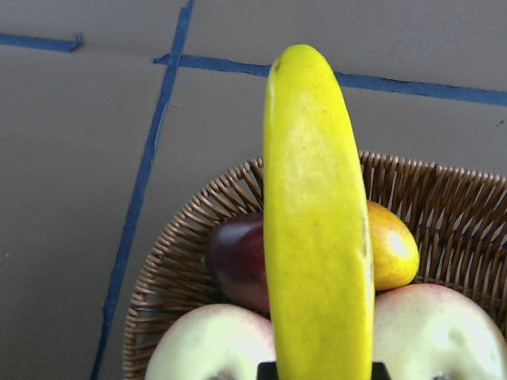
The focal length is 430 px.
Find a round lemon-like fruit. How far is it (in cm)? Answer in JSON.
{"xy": [395, 248], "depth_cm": 23.1}
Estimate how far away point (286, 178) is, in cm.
11.8
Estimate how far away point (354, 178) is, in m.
0.116
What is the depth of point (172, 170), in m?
0.320
